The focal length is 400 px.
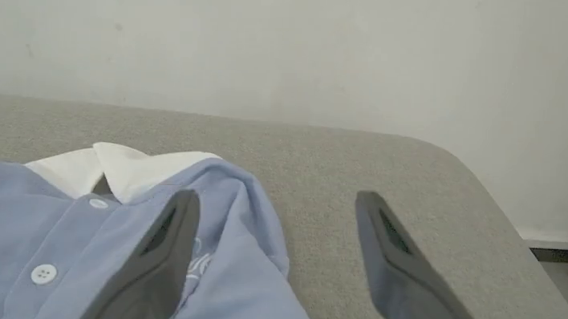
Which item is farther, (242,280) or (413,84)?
(413,84)

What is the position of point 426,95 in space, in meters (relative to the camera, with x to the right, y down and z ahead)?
(0.212, -0.095, 0.590)

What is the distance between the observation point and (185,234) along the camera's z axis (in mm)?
91

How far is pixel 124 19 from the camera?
1.666 feet

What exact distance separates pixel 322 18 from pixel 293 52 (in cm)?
6.0

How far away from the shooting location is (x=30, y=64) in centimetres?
54.1

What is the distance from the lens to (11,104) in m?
0.40

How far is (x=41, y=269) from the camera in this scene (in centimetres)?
21.9

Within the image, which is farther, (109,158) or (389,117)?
(389,117)

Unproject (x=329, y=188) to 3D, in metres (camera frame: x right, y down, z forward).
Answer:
(0.041, 0.026, 0.358)

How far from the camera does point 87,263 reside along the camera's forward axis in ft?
0.75

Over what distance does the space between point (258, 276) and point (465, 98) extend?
0.49 m

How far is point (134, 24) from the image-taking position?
0.51m

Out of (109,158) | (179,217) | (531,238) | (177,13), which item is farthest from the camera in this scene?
(531,238)

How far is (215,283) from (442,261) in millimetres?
190

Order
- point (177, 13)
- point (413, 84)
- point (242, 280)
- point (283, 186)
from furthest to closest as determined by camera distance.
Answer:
1. point (413, 84)
2. point (177, 13)
3. point (283, 186)
4. point (242, 280)

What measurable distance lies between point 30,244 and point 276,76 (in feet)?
1.31

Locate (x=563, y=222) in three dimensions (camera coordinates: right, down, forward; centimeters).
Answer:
(54.0, 12.2, 76.0)

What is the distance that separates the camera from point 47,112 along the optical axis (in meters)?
0.39

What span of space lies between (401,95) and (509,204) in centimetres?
33.0

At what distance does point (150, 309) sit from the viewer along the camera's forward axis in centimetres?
7.7

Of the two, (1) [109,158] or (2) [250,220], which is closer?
(2) [250,220]
